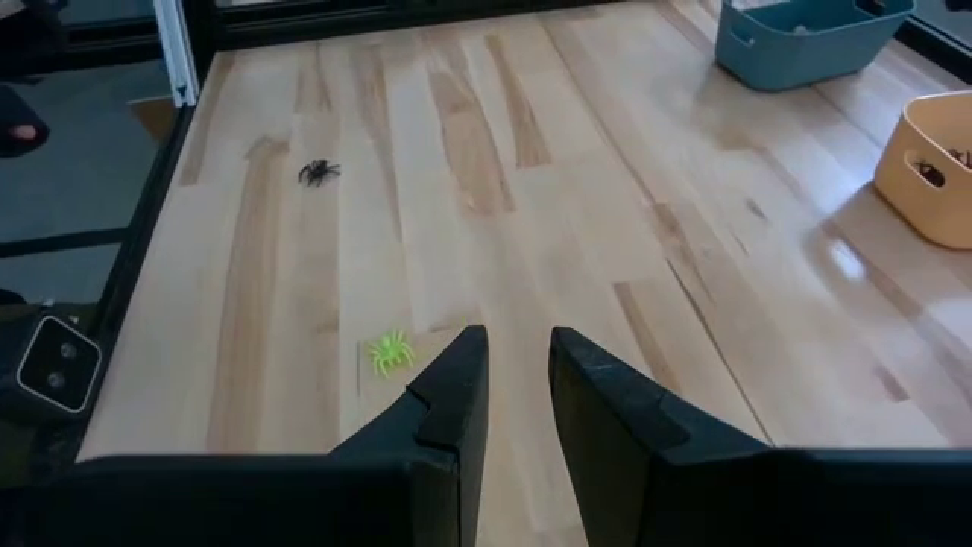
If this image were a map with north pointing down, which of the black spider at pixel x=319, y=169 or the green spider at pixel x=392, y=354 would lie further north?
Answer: the green spider
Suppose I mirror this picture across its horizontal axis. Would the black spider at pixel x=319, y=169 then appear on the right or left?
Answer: left
